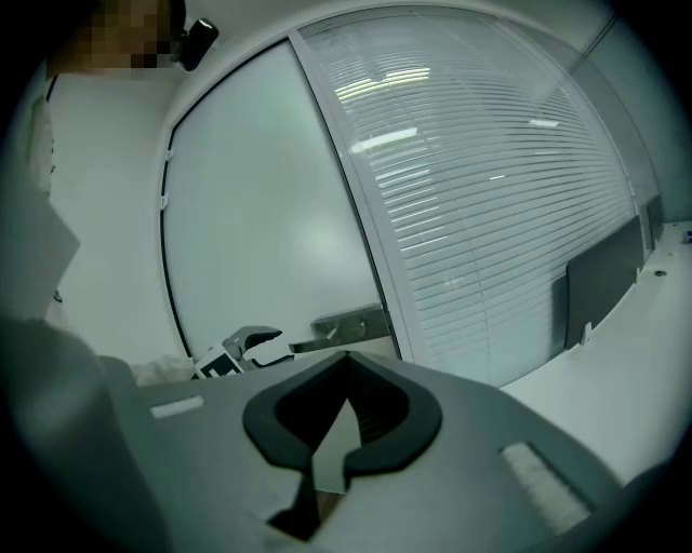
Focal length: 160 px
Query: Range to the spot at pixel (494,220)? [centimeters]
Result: Depth: 26.1 cm.
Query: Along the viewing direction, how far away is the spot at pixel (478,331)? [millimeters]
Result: Close to 281 mm.
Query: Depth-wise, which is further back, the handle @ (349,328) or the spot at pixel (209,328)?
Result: the spot at pixel (209,328)
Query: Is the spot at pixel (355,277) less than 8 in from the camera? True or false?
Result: false
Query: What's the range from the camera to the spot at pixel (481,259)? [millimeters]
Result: Somewhere near 273 mm.
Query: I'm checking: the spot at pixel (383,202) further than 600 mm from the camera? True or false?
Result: false
